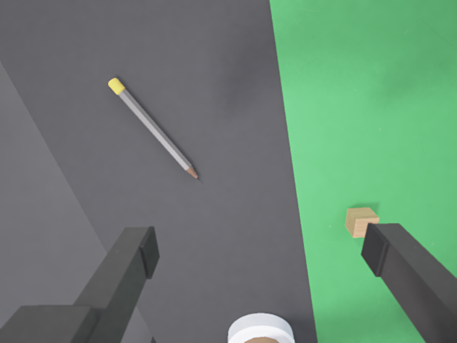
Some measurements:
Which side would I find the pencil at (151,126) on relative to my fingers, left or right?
left

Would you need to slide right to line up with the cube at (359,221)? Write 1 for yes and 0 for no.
1

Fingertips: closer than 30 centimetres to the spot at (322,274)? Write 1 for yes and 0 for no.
1

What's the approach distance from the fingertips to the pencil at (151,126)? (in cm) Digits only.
12.2

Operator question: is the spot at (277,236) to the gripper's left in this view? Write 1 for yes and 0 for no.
0

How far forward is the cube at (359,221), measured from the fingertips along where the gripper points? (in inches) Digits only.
4.2

